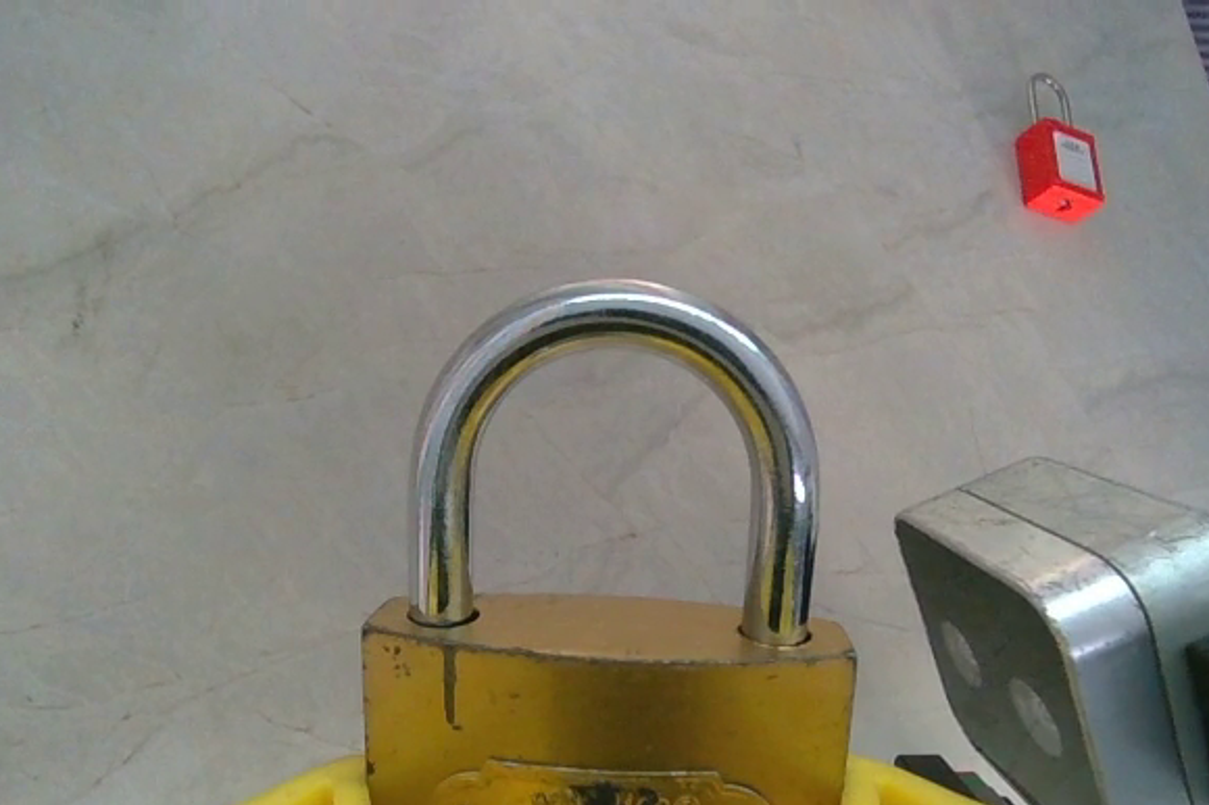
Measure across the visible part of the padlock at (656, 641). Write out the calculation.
True size ≈ 4.6 cm
Endpoints: (363, 641), (847, 641)
Size in pixels = 847 − 363 = 484 px
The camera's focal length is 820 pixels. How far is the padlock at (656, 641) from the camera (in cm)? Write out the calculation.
Depth = focal length × true size ÷ size in pixels = 820 × 4.6 ÷ 484 = 7.8 cm
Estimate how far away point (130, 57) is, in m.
0.282
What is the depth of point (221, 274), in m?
0.275
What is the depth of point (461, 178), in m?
0.319
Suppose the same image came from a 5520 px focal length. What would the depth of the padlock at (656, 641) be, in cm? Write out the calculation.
Depth = focal length × true size ÷ size in pixels = 5520 × 4.6 ÷ 484 = 52.5 cm
